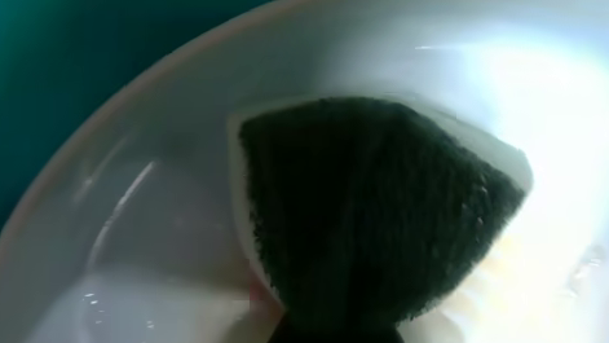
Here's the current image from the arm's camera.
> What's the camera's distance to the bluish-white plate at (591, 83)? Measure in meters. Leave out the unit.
0.085
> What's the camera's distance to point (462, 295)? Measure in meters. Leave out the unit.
0.104
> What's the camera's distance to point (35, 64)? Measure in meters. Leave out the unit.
0.080
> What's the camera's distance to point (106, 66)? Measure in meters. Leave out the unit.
0.081
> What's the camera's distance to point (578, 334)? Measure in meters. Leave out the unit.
0.110
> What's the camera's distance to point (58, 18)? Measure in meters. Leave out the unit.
0.078
